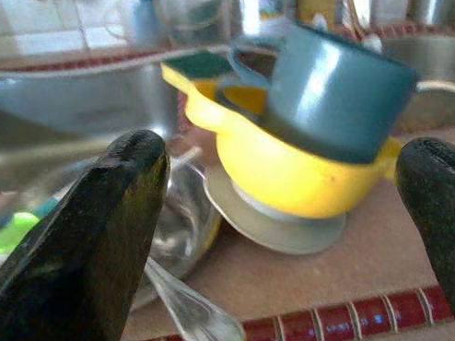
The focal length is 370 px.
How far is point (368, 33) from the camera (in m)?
0.630
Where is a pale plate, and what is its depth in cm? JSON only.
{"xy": [302, 237], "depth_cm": 21.9}
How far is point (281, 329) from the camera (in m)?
0.187
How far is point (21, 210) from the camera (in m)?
0.227
